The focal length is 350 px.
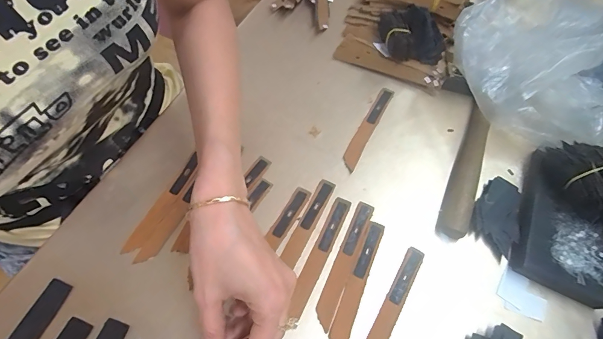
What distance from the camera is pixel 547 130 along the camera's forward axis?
1.180ft

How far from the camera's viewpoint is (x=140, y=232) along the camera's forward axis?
0.334 metres

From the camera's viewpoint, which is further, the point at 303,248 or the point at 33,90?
the point at 303,248

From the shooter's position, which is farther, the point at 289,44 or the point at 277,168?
the point at 289,44

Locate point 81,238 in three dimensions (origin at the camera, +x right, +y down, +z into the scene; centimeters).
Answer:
(-21.1, 6.6, 33.4)

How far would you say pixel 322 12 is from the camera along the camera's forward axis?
1.604ft

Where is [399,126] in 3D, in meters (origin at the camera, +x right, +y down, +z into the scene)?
(0.115, -0.050, 0.410)

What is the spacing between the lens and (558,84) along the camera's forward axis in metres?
0.347

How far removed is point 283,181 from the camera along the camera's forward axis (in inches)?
14.41

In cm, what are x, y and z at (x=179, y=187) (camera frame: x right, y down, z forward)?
(-12.6, 1.9, 35.9)

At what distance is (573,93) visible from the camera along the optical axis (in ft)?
1.148

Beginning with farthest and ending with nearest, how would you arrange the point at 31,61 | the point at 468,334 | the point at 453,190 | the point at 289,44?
the point at 289,44 → the point at 453,190 → the point at 468,334 → the point at 31,61

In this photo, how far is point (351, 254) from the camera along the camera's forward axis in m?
0.332

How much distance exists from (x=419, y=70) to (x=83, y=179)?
394 millimetres

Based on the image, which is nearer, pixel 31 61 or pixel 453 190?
pixel 31 61

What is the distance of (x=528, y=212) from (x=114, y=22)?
1.268 ft

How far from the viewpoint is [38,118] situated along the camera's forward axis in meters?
0.208

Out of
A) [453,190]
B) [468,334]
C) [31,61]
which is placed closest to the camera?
[31,61]

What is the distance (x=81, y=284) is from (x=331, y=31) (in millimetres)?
415

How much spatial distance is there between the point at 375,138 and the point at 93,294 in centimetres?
32.0

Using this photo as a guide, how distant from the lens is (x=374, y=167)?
380mm

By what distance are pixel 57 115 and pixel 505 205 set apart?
1.269 feet
